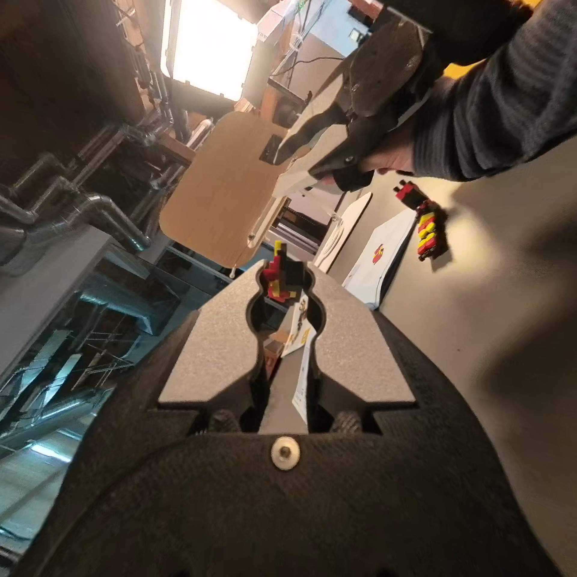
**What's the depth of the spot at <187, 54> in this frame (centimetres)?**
69.1 centimetres

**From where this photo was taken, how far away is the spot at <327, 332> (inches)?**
3.4 inches

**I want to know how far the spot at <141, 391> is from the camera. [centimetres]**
6.6 centimetres

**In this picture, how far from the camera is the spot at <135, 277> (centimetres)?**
441.9 centimetres

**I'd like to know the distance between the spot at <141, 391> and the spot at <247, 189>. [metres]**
0.539 metres

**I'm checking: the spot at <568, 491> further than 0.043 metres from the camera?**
yes

